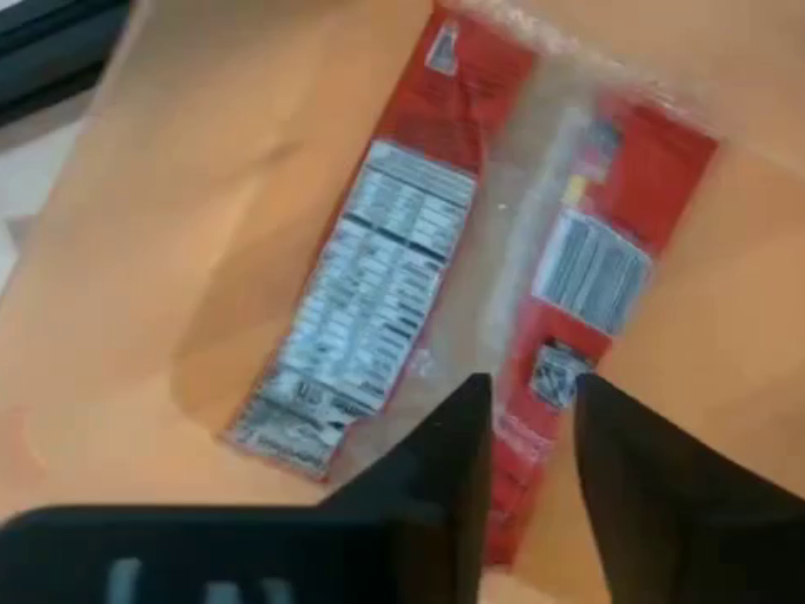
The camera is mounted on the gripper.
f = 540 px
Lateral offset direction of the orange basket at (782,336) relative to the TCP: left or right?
Hmm, right.

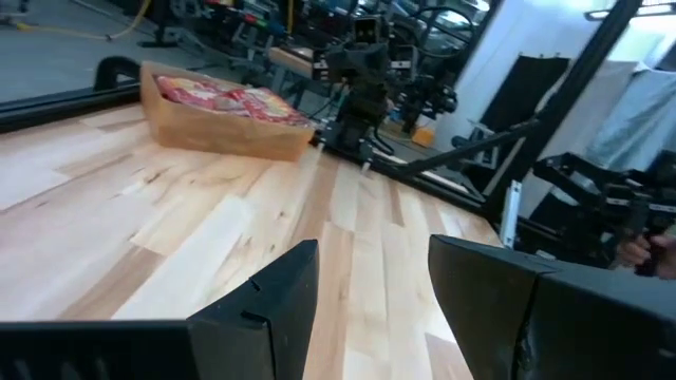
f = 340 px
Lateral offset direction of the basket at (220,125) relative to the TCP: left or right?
Hmm, left.

